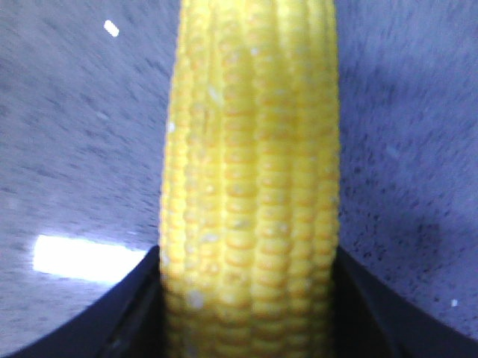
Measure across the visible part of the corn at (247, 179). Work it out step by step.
Physical size ≈ 4.4 cm
Opposite edges: (163, 179), (337, 179)
Size in the image = 337 − 163 = 174 px
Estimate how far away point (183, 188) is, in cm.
8.7
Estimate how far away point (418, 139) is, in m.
0.194
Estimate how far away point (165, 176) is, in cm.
9.5
